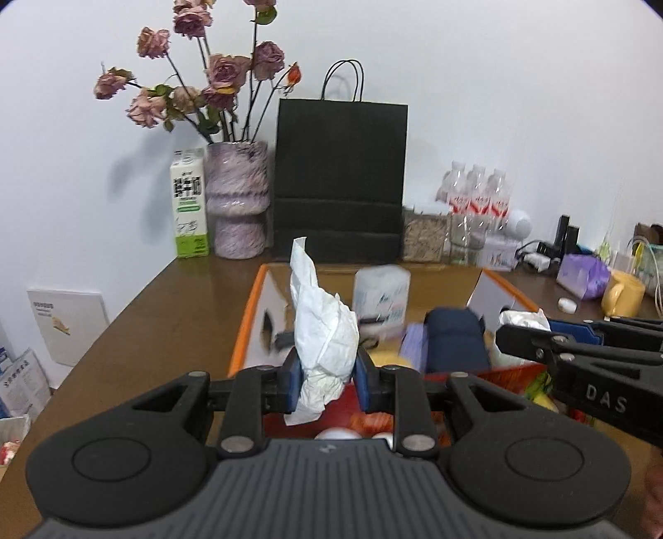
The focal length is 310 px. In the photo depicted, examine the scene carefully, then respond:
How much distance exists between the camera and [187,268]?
583mm

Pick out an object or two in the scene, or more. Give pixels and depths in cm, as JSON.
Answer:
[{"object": "brown wooden table", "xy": [165, 324], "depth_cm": 39.4}, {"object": "dark blue pouch", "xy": [454, 339], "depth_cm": 32.4}, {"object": "open red-and-orange cardboard box", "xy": [248, 324], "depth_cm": 27.6}, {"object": "crumpled white tissue", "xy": [321, 332], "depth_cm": 13.8}, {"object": "white tissue pack", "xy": [381, 301], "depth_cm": 35.2}, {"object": "black paper bag", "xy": [342, 183], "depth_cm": 58.9}]

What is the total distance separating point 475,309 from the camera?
0.442 meters

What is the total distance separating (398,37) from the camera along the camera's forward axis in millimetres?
553

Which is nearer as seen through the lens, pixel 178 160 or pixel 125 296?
pixel 178 160

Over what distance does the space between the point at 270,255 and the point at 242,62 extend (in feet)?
1.322

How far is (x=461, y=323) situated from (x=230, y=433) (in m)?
0.342

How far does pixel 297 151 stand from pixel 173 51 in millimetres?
446

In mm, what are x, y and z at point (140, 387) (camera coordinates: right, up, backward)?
(-204, -119, -275)

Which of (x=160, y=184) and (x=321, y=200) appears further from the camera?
(x=160, y=184)

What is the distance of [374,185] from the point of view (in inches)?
23.20

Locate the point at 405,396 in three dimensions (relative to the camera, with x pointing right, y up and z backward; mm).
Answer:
(22, -35, -84)

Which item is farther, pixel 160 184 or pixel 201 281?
pixel 160 184

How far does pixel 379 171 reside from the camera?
579 mm

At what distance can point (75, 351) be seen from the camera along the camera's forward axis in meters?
0.850

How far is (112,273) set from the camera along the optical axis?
753 millimetres

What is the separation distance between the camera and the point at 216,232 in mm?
638

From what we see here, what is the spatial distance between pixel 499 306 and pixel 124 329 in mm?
532
